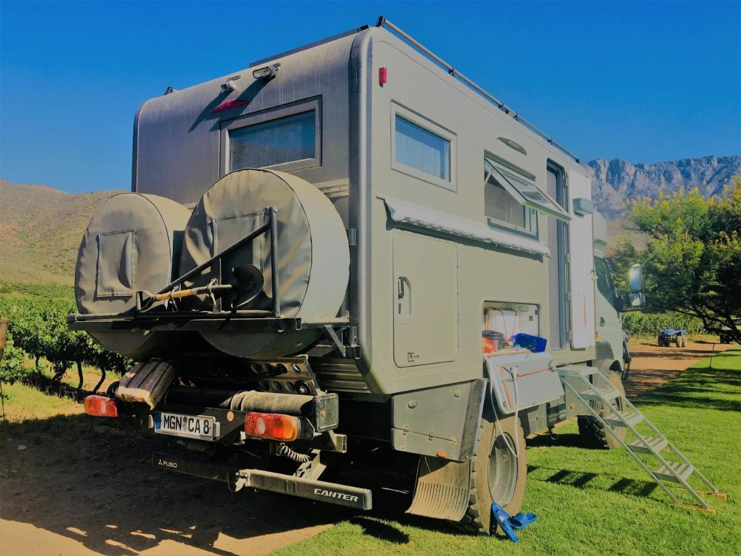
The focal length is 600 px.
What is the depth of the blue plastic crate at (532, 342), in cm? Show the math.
Endpoints: (512, 338), (546, 347)
Real size ~ 34.2 cm
Size in pixels = sqrt((546 - 512)**2 + (347 - 338)**2) = 35 px
Depth = focal length * real size / size in pixels = 600 * 34.2 / 35 = 586.3 cm
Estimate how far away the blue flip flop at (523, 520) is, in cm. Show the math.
Endpoints: (511, 527), (535, 514)
Real size ~ 20.7 cm
Size in pixels = sqrt((535 - 511)**2 + (527 - 514)**2) = 27 px
Depth = focal length * real size / size in pixels = 600 * 20.7 / 27 = 460.0 cm
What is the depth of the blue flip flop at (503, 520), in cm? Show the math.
Endpoints: (491, 504), (518, 539)
Real size ~ 33.6 cm
Size in pixels = sqrt((518 - 491)**2 + (539 - 504)**2) = 44 px
Depth = focal length * real size / size in pixels = 600 * 33.6 / 44 = 458.2 cm
